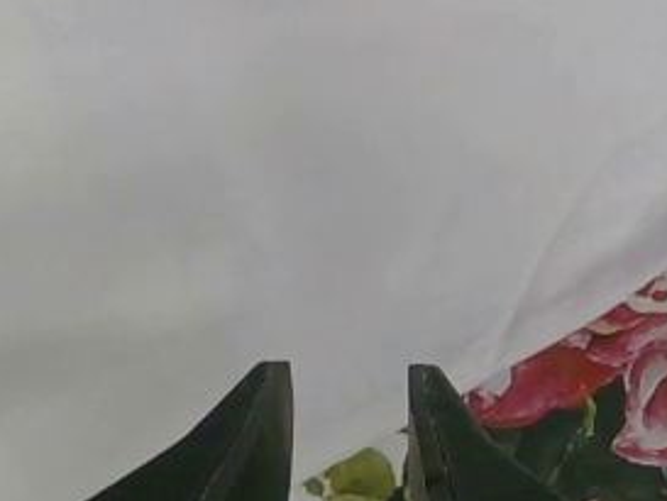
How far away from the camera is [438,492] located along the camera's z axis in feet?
0.30

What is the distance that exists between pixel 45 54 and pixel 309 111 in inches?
2.08

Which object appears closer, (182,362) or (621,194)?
(182,362)

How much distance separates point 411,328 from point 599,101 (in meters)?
0.07

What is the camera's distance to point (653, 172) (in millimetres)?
226

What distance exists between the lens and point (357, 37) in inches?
7.94

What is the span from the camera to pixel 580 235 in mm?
223

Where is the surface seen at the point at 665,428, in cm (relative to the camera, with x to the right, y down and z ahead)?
(8.5, 4.5, 23.8)

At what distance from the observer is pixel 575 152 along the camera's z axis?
0.22 meters

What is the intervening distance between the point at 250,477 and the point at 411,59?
123 mm

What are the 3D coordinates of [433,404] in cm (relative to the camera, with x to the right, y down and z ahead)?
(1.3, 2.0, 12.2)

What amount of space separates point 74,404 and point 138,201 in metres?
0.04

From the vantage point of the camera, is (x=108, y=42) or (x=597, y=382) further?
(x=597, y=382)

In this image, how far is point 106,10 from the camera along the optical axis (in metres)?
0.19

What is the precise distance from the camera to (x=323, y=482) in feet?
0.71

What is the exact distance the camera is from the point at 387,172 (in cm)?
20.8

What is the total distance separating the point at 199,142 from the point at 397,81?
4.4 cm

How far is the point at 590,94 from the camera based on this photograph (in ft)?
0.71

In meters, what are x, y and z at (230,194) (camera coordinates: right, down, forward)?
(-0.021, -0.012, 0.200)

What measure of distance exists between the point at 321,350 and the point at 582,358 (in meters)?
0.07

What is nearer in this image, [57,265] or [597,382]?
[57,265]
